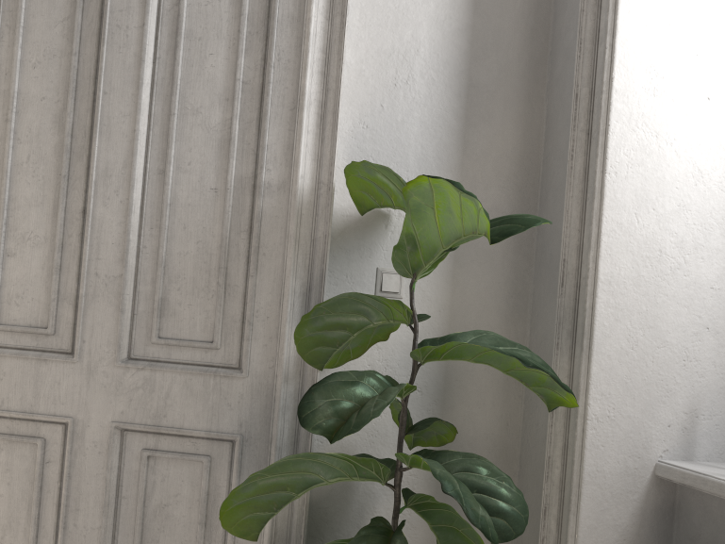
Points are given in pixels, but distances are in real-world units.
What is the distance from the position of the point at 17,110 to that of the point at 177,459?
111cm

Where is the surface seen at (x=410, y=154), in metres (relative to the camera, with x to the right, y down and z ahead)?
(0.13, -0.33, 2.35)

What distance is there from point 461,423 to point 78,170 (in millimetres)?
1304

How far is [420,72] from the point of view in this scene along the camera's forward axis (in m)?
2.37

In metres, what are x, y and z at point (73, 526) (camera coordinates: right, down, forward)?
(-0.81, 0.71, 2.30)

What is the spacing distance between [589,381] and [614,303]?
205mm

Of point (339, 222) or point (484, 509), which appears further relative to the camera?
point (339, 222)

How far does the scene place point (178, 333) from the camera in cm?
232

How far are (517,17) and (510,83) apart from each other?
19 centimetres

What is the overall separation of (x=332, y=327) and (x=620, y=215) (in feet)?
2.53

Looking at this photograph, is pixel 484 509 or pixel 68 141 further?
pixel 68 141

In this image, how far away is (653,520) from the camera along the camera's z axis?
2.07 meters

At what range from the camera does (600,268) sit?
207 cm

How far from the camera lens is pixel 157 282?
2.33 metres

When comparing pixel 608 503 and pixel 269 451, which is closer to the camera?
pixel 608 503

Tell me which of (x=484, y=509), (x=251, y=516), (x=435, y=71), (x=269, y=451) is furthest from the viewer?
(x=435, y=71)

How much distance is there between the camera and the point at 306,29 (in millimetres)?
2290

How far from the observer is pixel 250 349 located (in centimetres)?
226

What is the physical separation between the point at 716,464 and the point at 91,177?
1839mm

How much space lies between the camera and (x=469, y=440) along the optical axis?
2.35m

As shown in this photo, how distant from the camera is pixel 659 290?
211 centimetres

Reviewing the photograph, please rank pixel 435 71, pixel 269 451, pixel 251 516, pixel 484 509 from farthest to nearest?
pixel 435 71 > pixel 269 451 > pixel 251 516 > pixel 484 509

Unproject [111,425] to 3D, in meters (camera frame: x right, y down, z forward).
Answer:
(-0.69, 0.43, 2.30)
